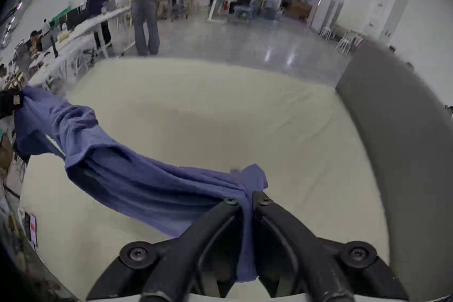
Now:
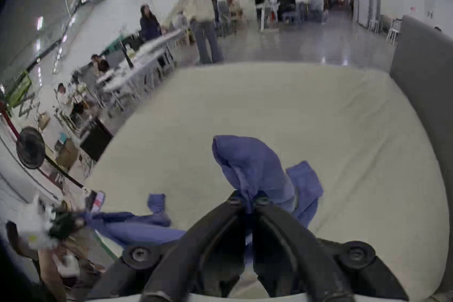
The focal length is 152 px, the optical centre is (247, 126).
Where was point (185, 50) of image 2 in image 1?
[125, 31]
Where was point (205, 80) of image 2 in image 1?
[127, 77]
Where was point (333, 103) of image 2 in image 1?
[266, 121]
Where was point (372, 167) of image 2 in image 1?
[304, 204]
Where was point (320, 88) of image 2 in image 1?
[254, 101]
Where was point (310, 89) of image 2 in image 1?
[241, 101]
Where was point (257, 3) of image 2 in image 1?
out of view
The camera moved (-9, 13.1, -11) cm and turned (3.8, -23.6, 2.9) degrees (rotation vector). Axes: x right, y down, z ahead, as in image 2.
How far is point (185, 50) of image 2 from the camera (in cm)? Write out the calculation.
Match in image 1: (125, 31)
Lens distortion: too large to triangulate
Depth by eye: about 391.3 cm
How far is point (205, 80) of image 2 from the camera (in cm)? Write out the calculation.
Match in image 1: (127, 77)
Lens distortion: too large to triangulate
Depth by eye: about 110.4 cm
